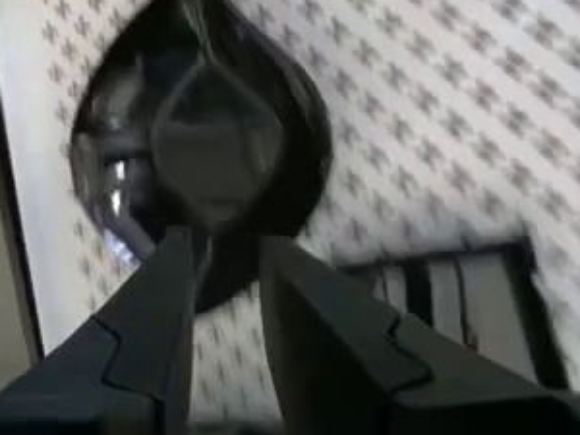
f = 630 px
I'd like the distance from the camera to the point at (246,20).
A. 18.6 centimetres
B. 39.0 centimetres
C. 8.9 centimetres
A. 18.6 centimetres
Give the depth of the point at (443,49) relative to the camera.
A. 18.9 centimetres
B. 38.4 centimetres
A. 18.9 centimetres
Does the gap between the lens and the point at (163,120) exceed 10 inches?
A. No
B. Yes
A. No
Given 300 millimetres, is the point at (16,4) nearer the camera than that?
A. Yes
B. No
A. Yes
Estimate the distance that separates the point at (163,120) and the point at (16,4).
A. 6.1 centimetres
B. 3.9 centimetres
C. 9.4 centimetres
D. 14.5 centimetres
C. 9.4 centimetres
